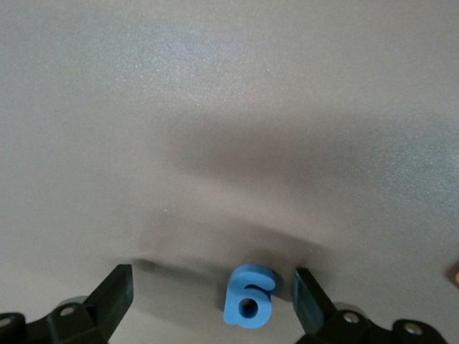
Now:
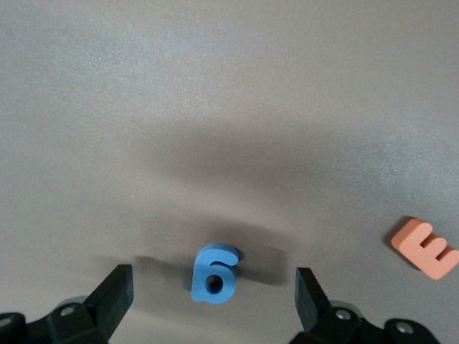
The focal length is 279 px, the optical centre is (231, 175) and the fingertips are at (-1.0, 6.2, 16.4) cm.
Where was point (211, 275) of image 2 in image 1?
[246, 298]
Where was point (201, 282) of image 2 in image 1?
[235, 304]
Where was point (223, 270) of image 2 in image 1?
[258, 294]
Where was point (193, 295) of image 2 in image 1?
[225, 317]
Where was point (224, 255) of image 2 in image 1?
[260, 279]
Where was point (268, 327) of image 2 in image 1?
out of view
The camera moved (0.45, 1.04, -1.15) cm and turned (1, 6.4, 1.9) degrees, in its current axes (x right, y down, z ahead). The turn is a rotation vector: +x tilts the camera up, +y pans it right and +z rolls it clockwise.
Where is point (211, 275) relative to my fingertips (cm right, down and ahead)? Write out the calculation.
In image 1: (246, 298)
Lens distortion: small
With the camera's turn undone = (246, 298) rotated by (-1, -6.4, -1.9) degrees = (219, 304)
Parallax in y = 304 - 275 = 29 px
Pixels from centre = 304 - 175 = 129 px
Depth = (focal length * move down - pixels from centre * move ahead) / parallax = (279 * 1.04 - 129 * (-1.15)) / 29 = (290.16 - (-148.35)) / 29 = 438.51 / 29 = 15.1 cm
Right of the camera = (x - centre x) * depth / focal length = (211 - 231) * 15.1 / 279 = -1.1 cm
Down from the camera = (y - centre y) * depth / focal length = (275 - 175) * 15.1 / 279 = 5.4 cm
From the fingertips = (right, down, depth) - fingertips = (-1.1, 5.4, 15.1) - (-1.0, 6.2, 16.4) = (-0.1, -0.8, -1.3) cm
Is that point where the fingertips would close? yes
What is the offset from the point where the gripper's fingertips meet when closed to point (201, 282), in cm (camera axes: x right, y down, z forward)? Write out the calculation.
In image 1: (235, 304)
Lens distortion: small
With the camera's turn undone = (235, 304) rotated by (-1, -6.4, -1.9) degrees = (208, 311)
Parallax in y = 311 - 282 = 29 px
Pixels from centre = 311 - 175 = 136 px
Depth = (focal length * move down - pixels from centre * move ahead) / parallax = (279 * 1.04 - 136 * (-1.15)) / 29 = (290.16 - (-156.4)) / 29 = 446.56 / 29 = 15.4 cm
Right of the camera = (x - centre x) * depth / focal length = (201 - 231) * 15.4 / 279 = -1.7 cm
Down from the camera = (y - centre y) * depth / focal length = (282 - 175) * 15.4 / 279 = 5.9 cm
From the fingertips = (right, down, depth) - fingertips = (-1.7, 5.9, 15.4) - (-1.0, 6.2, 16.4) = (-0.7, -0.3, -1.0) cm
Is that point where the fingertips would close? yes
